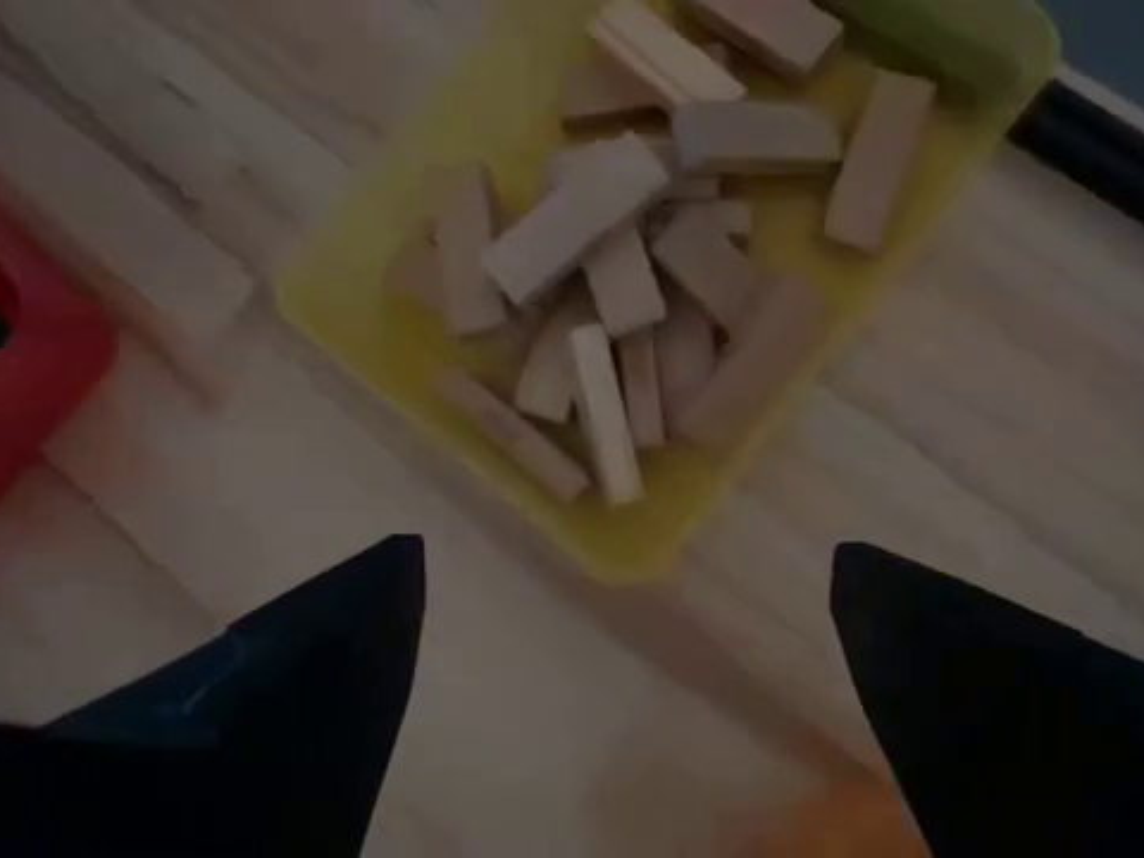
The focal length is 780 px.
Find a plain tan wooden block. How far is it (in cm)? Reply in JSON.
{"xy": [894, 120], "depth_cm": 32.1}
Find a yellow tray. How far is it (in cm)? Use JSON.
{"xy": [978, 44], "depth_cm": 29.0}
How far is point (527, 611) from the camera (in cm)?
34.0
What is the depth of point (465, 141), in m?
0.364
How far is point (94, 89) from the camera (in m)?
0.397
